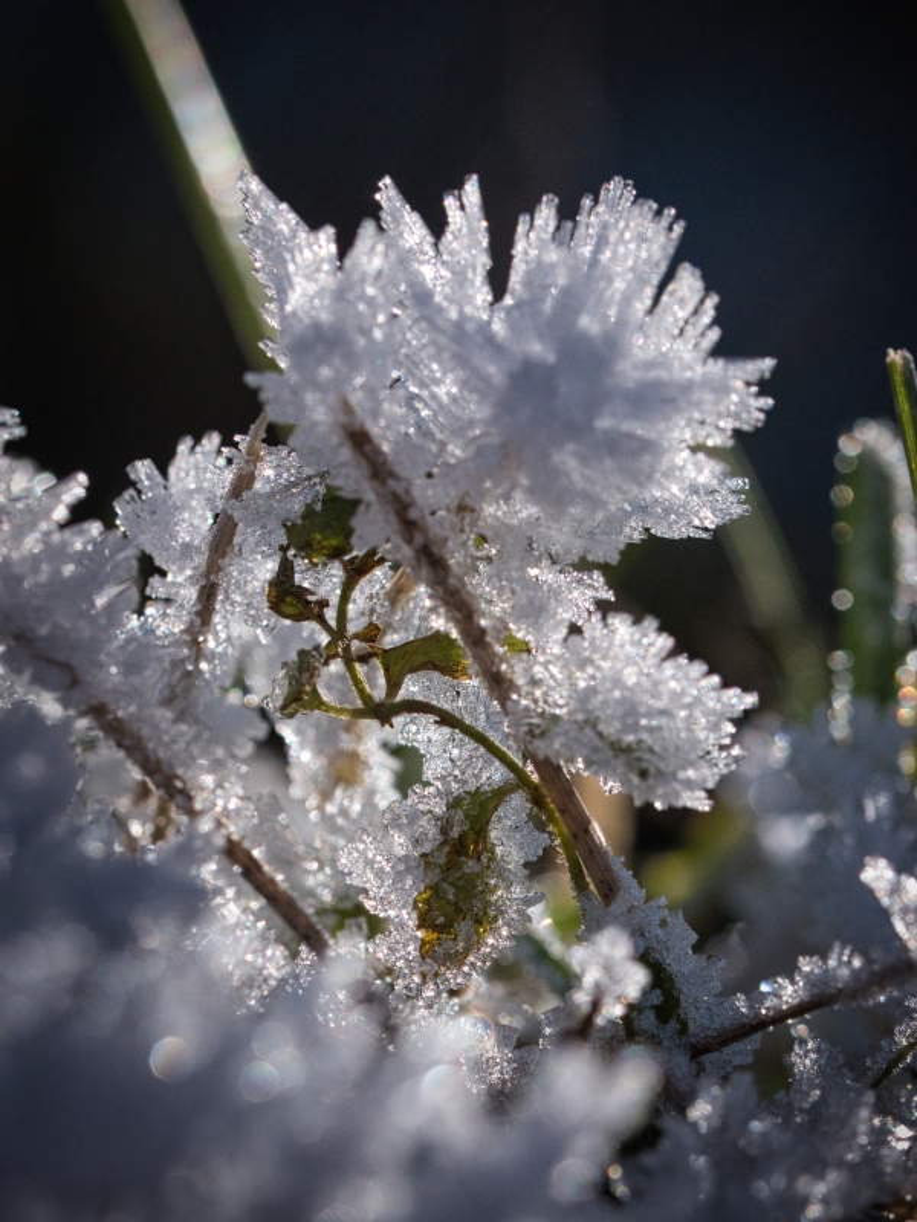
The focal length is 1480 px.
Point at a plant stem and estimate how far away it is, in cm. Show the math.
Position in the image: (474, 642)
Edges: (341, 404), (616, 894)
Size in the image = √((616 - 341)² + (894 - 404)²) = 562 px
Real size ≈ 2.7 cm
Depth = focal length · real size / size in the image = 1480 · 2.7 / 562 = 7.1 cm
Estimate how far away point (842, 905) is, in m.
0.068
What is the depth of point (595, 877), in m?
0.075
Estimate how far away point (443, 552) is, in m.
0.071
